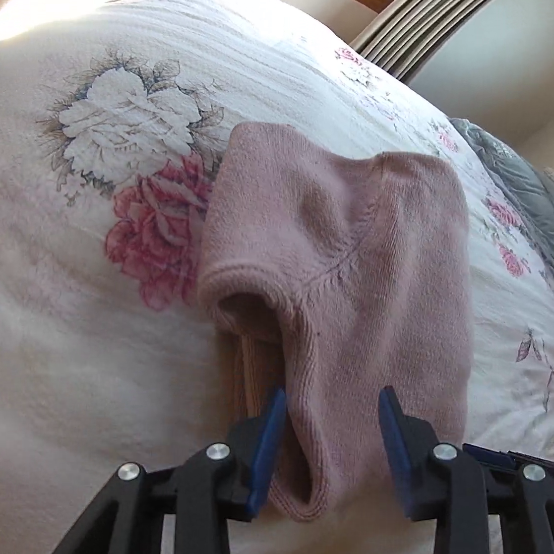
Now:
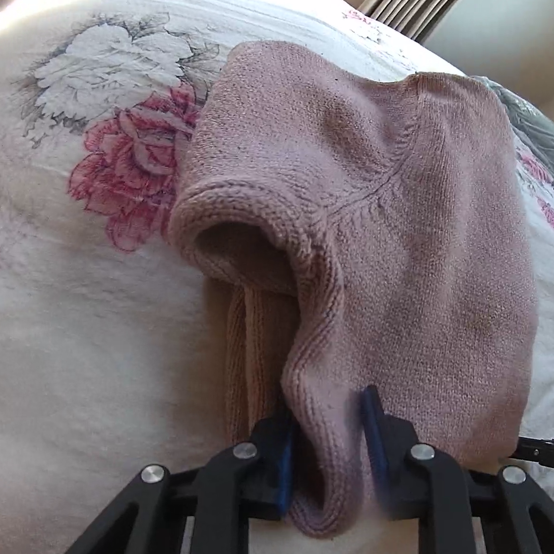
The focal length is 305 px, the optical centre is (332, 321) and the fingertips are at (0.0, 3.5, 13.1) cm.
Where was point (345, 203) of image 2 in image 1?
[313, 277]
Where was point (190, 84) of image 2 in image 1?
[199, 153]
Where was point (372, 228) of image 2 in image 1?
[331, 295]
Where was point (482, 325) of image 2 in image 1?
[414, 368]
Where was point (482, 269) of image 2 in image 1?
[416, 325]
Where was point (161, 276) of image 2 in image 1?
[184, 331]
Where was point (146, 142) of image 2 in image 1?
[166, 214]
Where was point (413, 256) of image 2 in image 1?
[362, 316]
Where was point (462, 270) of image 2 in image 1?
[400, 326]
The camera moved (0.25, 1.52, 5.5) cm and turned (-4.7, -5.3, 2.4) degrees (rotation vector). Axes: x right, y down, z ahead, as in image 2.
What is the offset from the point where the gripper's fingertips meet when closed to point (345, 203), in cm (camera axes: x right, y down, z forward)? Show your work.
In image 1: (313, 277)
Lens distortion: too large to triangulate
Estimated depth ~ 12.1 cm
Right of the camera ~ 0.5 cm
Down from the camera ~ -5.0 cm
Offset = (right, down, depth) - fingertips = (0.5, -5.0, 12.1) - (0.0, 3.5, 13.1) = (0.5, -8.5, -1.0) cm
Would closing now pinch that exact spot? no
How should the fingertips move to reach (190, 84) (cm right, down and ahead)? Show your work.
In image 1: (199, 153)
Lens distortion: too large to triangulate
Estimated depth ~ 14.3 cm
Right of the camera ~ -9.7 cm
Down from the camera ~ -16.2 cm
Offset = (right, down, depth) - fingertips = (-9.7, -16.2, 14.3) - (0.0, 3.5, 13.1) = (-9.7, -19.7, 1.2) cm
Would closing now pinch that exact spot? no
